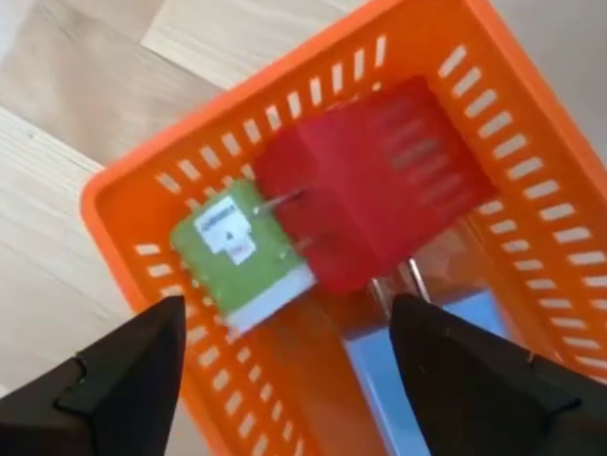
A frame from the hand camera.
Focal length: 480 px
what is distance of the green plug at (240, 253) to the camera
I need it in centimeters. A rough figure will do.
Around 14 cm.
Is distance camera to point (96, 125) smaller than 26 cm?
Yes.
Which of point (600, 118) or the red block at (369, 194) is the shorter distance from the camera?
The red block at (369, 194).
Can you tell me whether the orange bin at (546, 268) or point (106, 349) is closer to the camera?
Point (106, 349).
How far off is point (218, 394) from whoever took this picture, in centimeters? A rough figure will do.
Around 12 cm.
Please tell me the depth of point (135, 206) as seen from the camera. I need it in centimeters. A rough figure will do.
Around 13 cm.
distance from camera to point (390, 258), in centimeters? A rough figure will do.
Around 13 cm.
